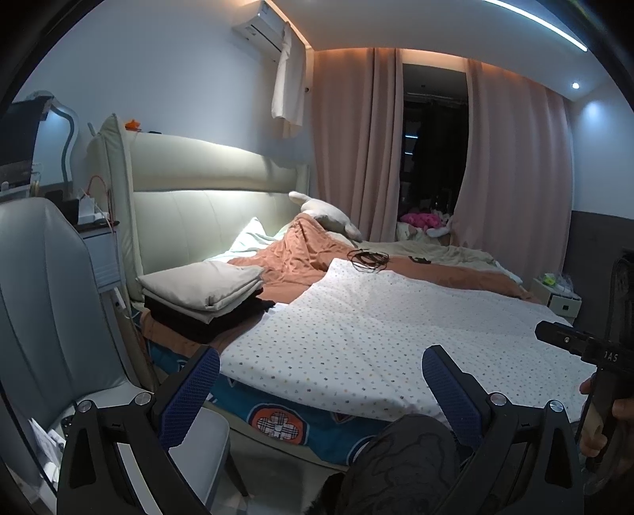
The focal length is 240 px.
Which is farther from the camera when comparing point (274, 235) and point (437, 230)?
point (437, 230)

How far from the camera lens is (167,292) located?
1.794 feet

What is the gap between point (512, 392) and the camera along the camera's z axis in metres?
0.409

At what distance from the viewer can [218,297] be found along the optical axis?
1.872ft

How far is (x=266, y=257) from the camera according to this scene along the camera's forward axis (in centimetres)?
125.8

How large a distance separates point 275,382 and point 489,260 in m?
1.669

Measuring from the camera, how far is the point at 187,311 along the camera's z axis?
0.529m

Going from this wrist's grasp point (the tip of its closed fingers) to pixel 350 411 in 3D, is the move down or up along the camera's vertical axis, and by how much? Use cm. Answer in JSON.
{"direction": "down", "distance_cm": 25.2}

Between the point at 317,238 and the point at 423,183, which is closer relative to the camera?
the point at 317,238

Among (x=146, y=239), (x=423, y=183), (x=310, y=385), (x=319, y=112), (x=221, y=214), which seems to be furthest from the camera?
(x=423, y=183)

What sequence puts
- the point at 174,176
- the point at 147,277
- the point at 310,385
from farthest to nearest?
the point at 174,176 → the point at 147,277 → the point at 310,385

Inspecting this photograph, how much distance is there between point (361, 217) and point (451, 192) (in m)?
1.052

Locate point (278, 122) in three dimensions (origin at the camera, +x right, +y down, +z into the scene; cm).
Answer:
(-34.1, -130.0, 175.8)

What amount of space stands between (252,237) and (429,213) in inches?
70.10

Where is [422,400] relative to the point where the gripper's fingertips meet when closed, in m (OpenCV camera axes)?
(0.221, 0.231, 0.306)

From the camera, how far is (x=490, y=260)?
4.743ft

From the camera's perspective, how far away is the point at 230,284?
2.171ft

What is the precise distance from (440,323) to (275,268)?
785 mm

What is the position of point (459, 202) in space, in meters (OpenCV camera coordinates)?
(1.150, -0.600, 1.692)

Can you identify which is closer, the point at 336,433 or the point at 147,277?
the point at 336,433

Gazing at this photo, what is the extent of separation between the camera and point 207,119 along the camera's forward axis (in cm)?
109.0

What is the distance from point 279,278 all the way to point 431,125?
2217mm

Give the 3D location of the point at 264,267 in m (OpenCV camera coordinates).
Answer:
(-0.244, -0.038, 1.093)

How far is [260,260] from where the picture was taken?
114.0 cm

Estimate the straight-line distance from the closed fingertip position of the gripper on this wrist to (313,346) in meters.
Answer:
0.508

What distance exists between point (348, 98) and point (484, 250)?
71.73 inches

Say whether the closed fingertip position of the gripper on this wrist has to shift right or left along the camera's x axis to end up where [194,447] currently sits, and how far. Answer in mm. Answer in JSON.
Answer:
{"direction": "left", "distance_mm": 210}
